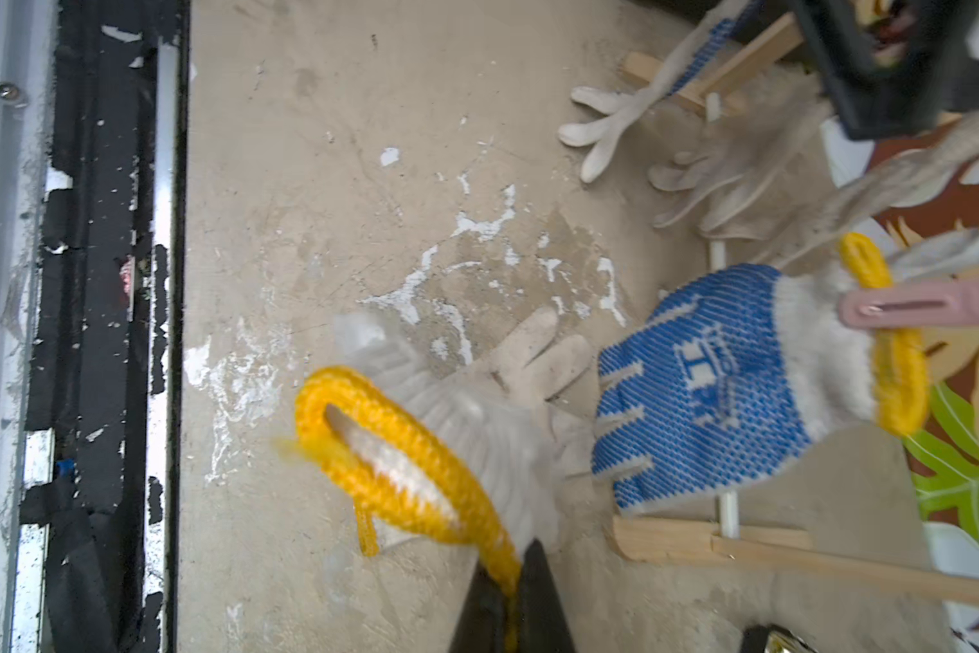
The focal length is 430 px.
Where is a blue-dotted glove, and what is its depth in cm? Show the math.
Position in the image: (738, 376)
Endpoints: (691, 283), (758, 479)
Apparent size = √((758 − 691)² + (479 − 283)²) = 207 px
Actual size ≈ 10.6 cm
Distance from the camera = focal length × actual size / apparent size = 430 × 10.6 / 207 = 22.0 cm
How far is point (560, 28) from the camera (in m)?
0.430
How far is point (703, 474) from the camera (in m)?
0.223
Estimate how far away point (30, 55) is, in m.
0.251
